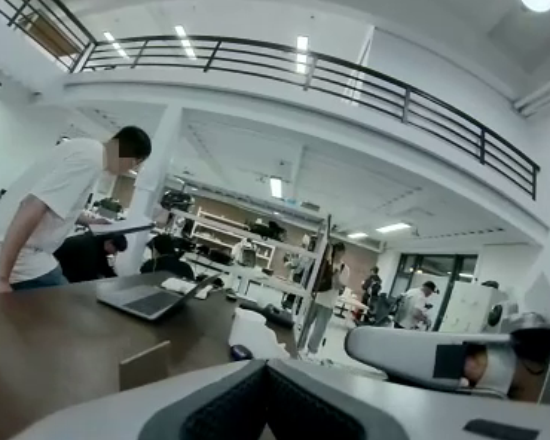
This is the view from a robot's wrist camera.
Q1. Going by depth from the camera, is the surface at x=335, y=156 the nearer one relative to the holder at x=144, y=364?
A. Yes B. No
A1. B

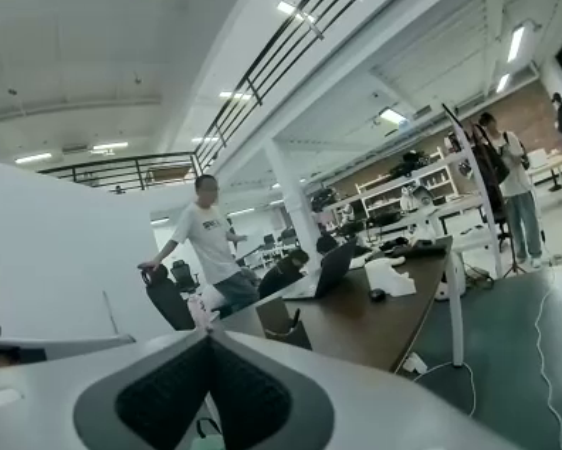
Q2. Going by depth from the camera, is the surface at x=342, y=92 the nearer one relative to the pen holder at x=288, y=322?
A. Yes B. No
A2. B

